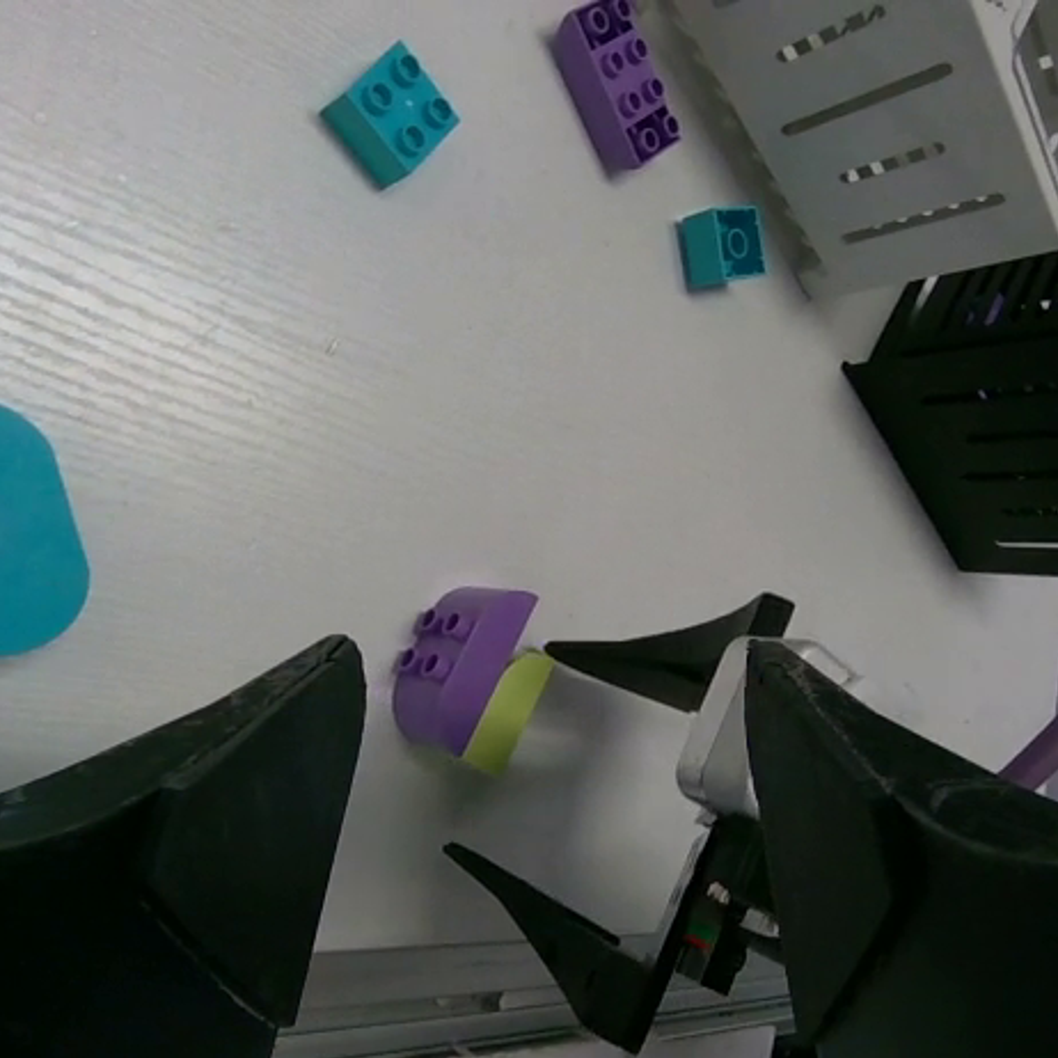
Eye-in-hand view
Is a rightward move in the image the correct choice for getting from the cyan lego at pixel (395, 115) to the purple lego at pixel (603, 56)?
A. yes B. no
A. yes
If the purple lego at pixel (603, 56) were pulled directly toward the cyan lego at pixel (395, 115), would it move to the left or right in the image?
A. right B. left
B. left
